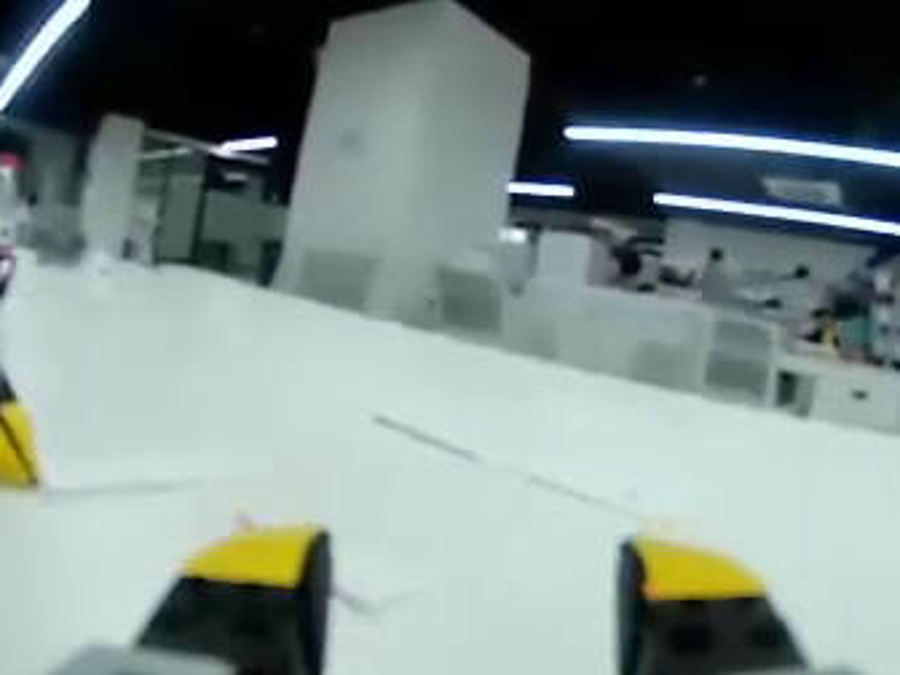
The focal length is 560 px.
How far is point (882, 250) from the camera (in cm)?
381.8
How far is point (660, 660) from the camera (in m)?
0.066
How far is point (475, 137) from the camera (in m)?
3.493
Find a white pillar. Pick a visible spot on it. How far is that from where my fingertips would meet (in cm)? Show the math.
Where the fingertips would meet: at (509, 500), depth ≈ 12.8 cm
White pillar: at (405, 162), depth ≈ 311.5 cm
Ahead = object depth - fingertip depth = 311.5 - 12.8 = 298.7 cm
Right of the fingertips ≈ -32.9 cm
Down from the fingertips ≈ -66.6 cm
Straight-line distance = √(ahead² + right² + down²) = √(298.7² + (-32.9)² + (-66.6)²) = 307.8 cm
